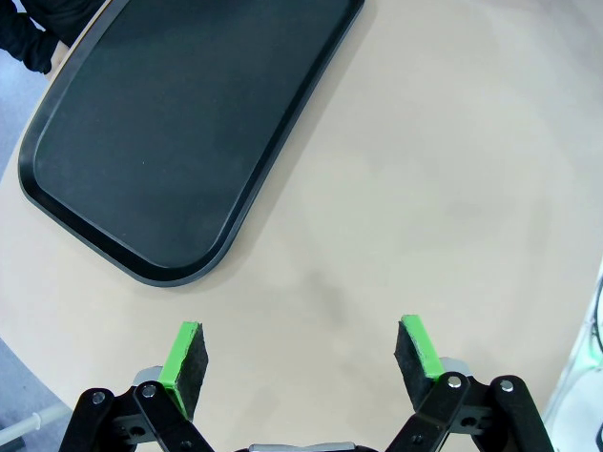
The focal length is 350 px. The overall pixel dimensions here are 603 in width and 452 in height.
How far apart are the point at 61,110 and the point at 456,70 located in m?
0.387

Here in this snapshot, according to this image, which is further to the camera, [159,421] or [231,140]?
[231,140]

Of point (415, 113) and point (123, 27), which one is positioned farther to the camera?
point (123, 27)

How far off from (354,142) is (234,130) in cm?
9.5

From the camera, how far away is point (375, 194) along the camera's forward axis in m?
0.254

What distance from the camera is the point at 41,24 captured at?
0.354 metres

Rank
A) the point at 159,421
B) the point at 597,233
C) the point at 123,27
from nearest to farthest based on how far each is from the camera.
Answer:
the point at 159,421 → the point at 597,233 → the point at 123,27

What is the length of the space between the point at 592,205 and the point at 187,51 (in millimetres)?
404

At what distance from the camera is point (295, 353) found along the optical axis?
0.797 ft

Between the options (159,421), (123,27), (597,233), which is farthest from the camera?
(123,27)

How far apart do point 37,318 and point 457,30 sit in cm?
49.3

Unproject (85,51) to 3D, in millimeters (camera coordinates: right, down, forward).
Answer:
(-234, -192, 289)

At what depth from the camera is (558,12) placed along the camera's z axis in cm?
26.7

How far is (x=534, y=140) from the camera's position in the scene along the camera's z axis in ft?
0.823

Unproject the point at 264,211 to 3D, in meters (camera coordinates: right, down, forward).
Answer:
(-0.028, -0.011, 0.258)

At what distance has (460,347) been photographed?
23.5 centimetres

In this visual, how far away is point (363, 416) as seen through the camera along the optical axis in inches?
9.16

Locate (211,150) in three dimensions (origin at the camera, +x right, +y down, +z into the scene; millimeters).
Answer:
(-71, -60, 264)

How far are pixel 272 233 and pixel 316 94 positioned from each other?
0.118 meters

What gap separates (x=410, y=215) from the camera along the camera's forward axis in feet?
0.822

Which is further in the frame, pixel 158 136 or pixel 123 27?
pixel 123 27

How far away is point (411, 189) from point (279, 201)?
0.101m

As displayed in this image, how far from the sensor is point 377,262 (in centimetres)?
24.8
